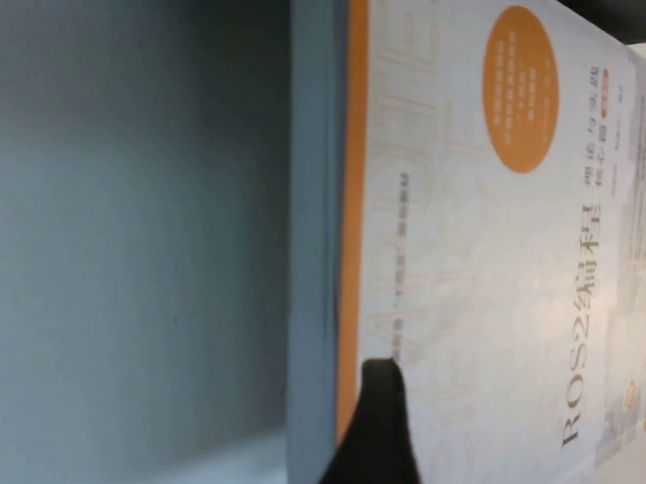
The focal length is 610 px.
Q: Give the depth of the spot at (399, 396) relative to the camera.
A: About 9.5 cm.
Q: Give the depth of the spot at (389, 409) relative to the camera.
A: About 9.0 cm.
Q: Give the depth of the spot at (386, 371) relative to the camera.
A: About 10.4 cm.
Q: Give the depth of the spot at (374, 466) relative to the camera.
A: About 7.6 cm.
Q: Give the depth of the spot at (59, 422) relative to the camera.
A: About 17.0 cm.
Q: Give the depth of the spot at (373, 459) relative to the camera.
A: About 7.7 cm.
